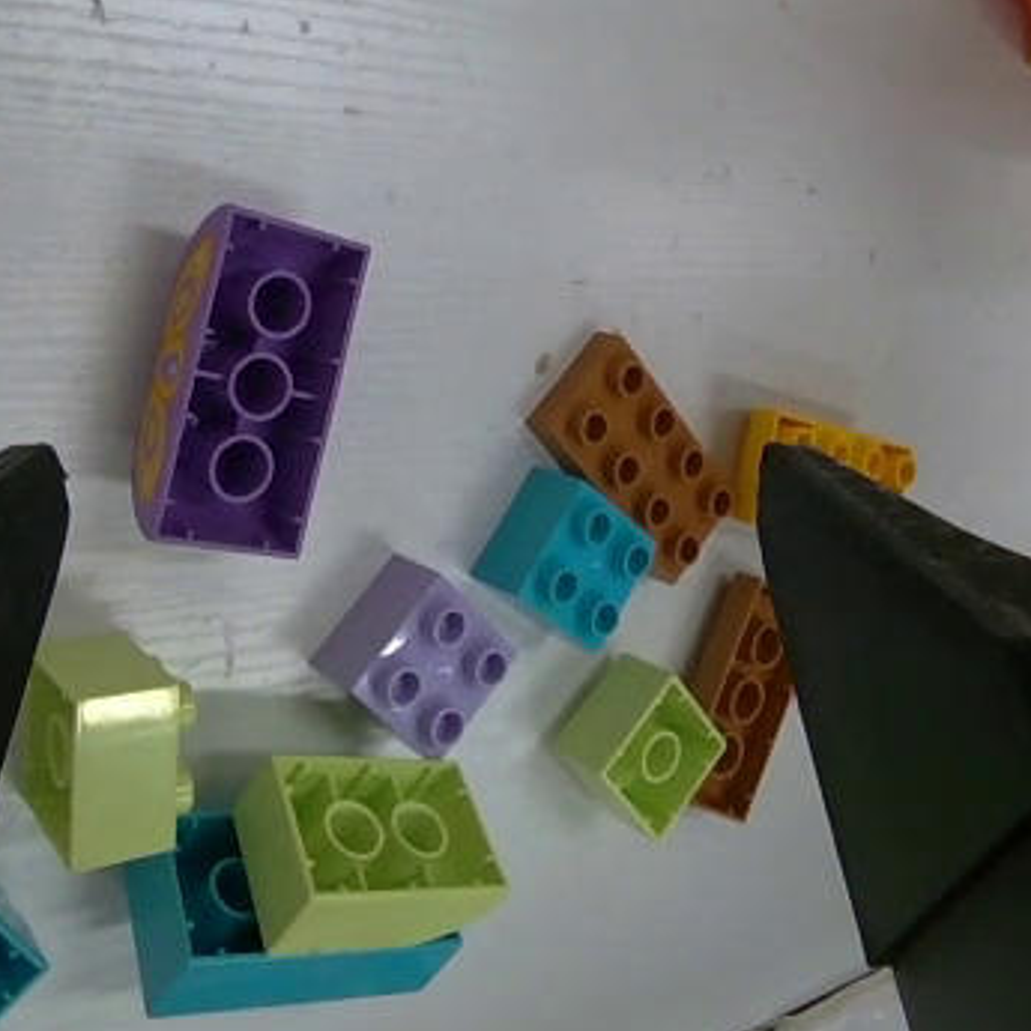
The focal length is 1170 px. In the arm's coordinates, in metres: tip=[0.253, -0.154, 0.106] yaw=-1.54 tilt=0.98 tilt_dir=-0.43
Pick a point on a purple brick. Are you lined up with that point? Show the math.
Purple brick: at (249, 357)
Where the gripper would land if lowered vertically: (176, 412)
Error right in the picture: about 0.013 m
Error up in the picture: about 0.010 m
Picture right, in the arm's axes = (cos(yaw), sin(yaw)) = (cos(-1.54), sin(-1.54)) = (0.031, -1.000)
Picture up, in the arm's axes = (-sin(yaw), cos(yaw)) = (1.000, 0.031)
Move = error right * picture right + error up * picture up = 0.013 * (0.031, -1.000) + 0.010 * (1.000, 0.031) = (0.010, -0.013) m
Target = tip + move = (0.253, -0.154) + (0.010, -0.013) = (0.263, -0.167) m
Distance to move = sqrt(0.010^2 + (-0.013)^2) = 0.016 m
Lined up (within 0.02 m)? 0.016 < 0.02, so yes
